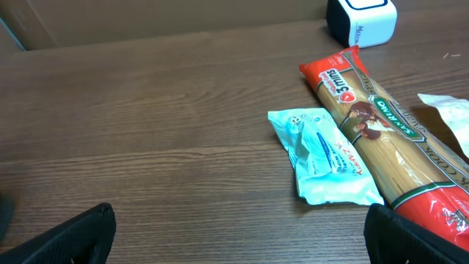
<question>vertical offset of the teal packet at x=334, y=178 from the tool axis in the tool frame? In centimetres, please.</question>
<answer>down by 7.1 cm</answer>
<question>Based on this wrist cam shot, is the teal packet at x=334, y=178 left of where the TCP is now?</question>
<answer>no</answer>
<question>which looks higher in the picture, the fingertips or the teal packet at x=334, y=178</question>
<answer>the teal packet at x=334, y=178</answer>
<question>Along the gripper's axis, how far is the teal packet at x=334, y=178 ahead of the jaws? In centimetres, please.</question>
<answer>around 12.0 cm</answer>
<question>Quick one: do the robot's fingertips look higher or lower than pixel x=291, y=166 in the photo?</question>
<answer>lower</answer>
